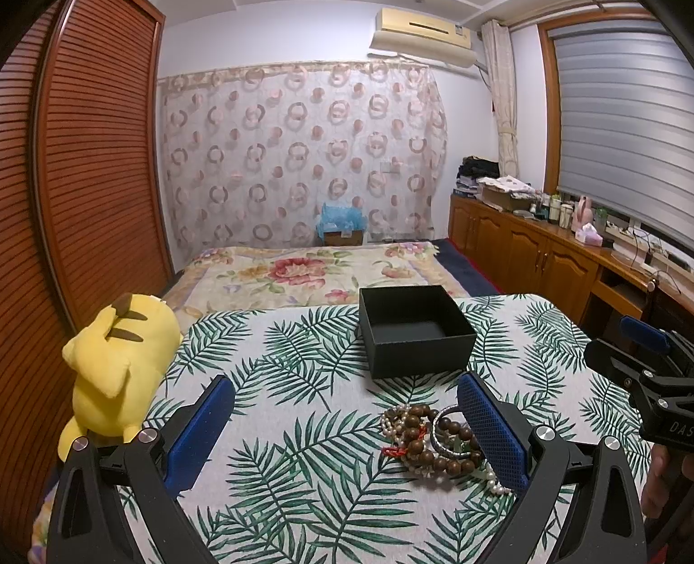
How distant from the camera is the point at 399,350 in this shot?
295 millimetres

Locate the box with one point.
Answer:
[414, 333]

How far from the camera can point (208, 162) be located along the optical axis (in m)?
1.81

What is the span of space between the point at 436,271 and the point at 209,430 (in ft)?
4.33

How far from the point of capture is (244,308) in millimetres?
971

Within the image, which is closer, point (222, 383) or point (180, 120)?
point (222, 383)

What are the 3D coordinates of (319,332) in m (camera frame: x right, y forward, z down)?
(-0.041, 0.400, 0.074)

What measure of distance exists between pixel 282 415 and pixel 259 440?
40 mm

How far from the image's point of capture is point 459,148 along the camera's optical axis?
81.54 inches

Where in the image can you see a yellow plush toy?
(116,365)

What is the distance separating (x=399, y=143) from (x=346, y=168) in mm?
471

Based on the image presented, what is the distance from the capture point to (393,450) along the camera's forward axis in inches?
8.77

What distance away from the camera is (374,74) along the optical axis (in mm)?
1736

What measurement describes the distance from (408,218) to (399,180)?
12.80 inches

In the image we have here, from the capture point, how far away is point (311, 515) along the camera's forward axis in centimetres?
16.6

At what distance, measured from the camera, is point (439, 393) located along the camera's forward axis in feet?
0.95

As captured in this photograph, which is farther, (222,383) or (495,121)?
(495,121)

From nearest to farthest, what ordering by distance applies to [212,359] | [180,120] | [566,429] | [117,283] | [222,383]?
[222,383] < [566,429] < [212,359] < [117,283] < [180,120]

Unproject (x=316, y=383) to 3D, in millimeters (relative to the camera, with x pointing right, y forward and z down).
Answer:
(-35, 309, 118)
